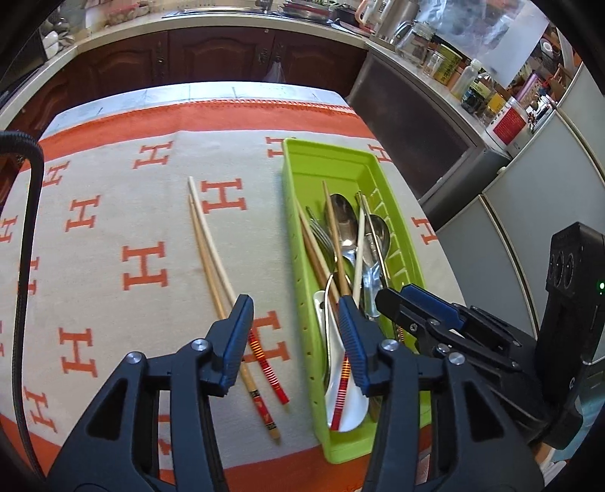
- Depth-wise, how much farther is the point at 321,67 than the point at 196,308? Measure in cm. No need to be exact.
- By about 57 cm.
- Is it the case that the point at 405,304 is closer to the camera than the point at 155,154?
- yes
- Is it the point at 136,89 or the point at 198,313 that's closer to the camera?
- The point at 198,313, by the look of it.
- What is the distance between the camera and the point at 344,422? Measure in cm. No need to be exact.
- It's 13 cm away.
